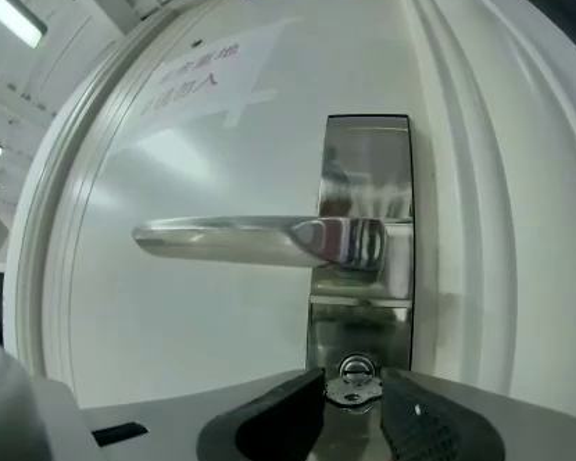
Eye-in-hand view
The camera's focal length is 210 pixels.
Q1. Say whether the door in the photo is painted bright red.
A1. No, it's white.

Q2. please estimate depth for the steel lock plate near 367,179
Report lengths in centimeters.
A2. 13.9

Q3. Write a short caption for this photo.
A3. Robot gripper at a door lock

Q4. How much distance separates the camera from the point at 349,300, in centimeters?
A4. 11.5

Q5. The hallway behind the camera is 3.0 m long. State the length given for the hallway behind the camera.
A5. 3.0 m

Q6. Given 4 cm, is the lever handle near 231,240 nearer the camera than that?
A6. No

Q7. Distance from camera: which is greater, the small silver key near 351,382 or the point at 308,124?
A7. point at 308,124

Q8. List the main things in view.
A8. A white door with a paper sign, a metal lever handle on a lock plate, a key in the lock, and black gripper fingers.

